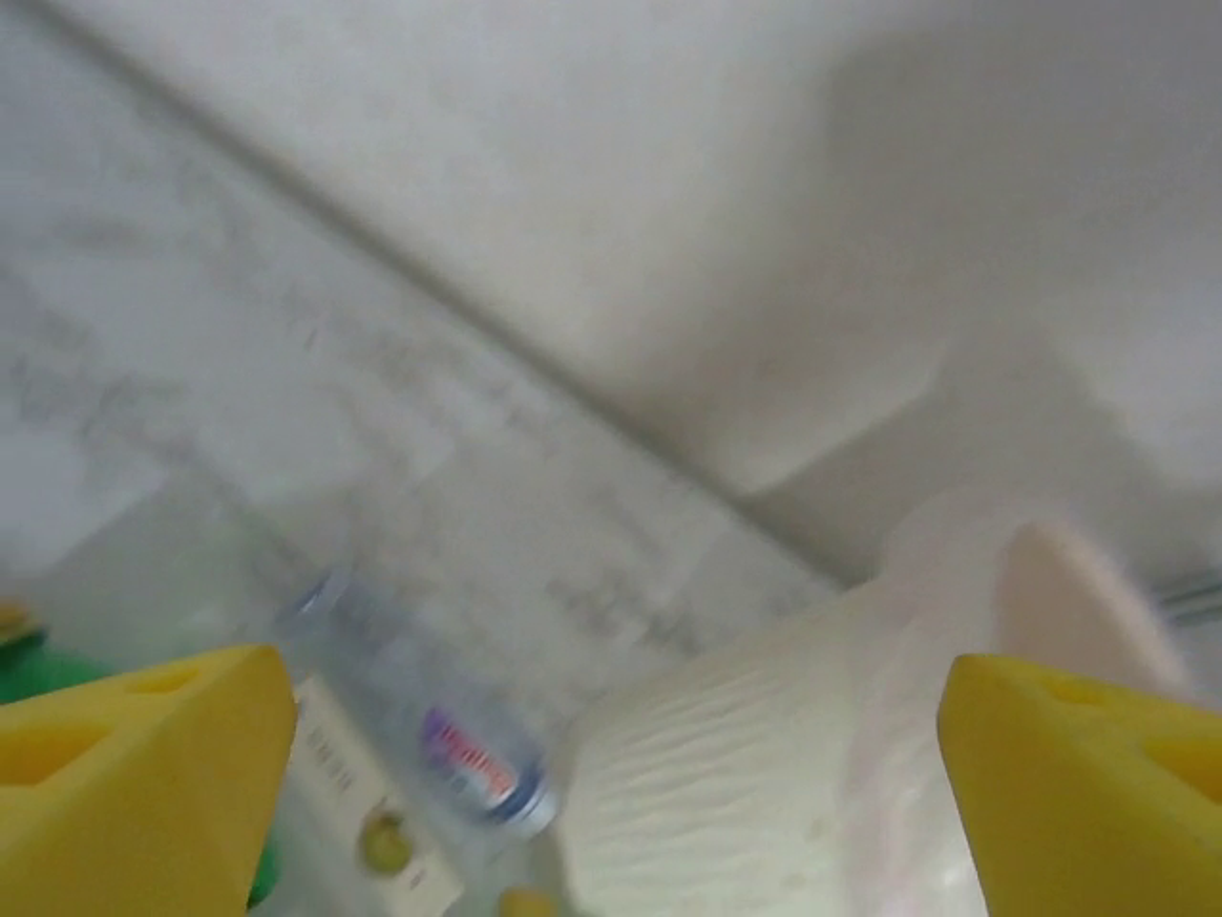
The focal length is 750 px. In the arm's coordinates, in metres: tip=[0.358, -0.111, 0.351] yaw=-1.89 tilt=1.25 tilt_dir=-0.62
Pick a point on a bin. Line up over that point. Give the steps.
Bin: at (764, 765)
Spot straight below the gripper: (67, 881)
Offset right in the image ≈ 0.209 m
Offset up in the image ≈ 0.048 m
Image right, in the arm's axes = (cos(yaw), sin(yaw)) = (cos(-1.89), sin(-1.89)) = (-0.314, -0.949)
Image up, in the arm's axes = (-sin(yaw), cos(yaw)) = (0.949, -0.314)
Move = offset right × image right + offset up × image up = 0.209 × (-0.314, -0.949) + 0.048 × (0.949, -0.314) = (-0.020, -0.213) m
Goal = tip + move = (0.358, -0.111) + (-0.020, -0.213) = (0.338, -0.324) m
Distance to move = √((-0.020)² + (-0.213)²) = 0.214 m
Lined up to begin with (within 0.02 m)? 0.214 ≥ 0.02, so no
